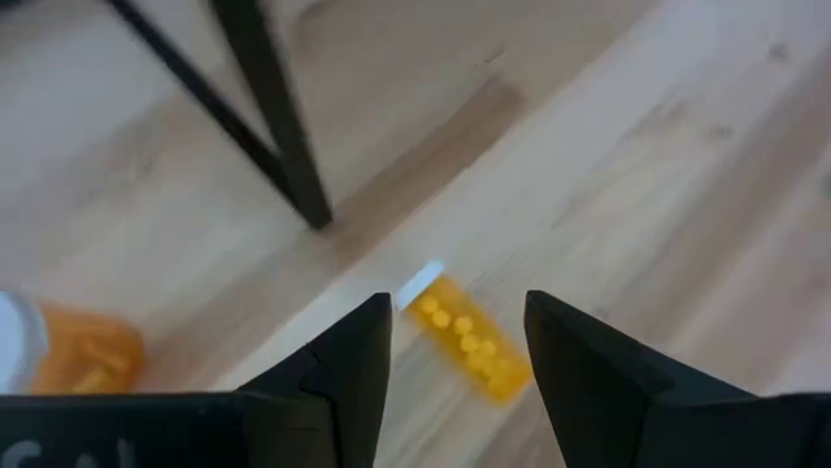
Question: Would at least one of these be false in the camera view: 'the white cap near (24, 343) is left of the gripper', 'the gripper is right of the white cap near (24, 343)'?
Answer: No.

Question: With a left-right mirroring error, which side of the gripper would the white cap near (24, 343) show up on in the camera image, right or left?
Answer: Right.

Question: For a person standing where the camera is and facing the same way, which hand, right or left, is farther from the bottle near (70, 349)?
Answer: Right.

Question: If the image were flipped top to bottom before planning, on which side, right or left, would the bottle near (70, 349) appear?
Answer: Left.

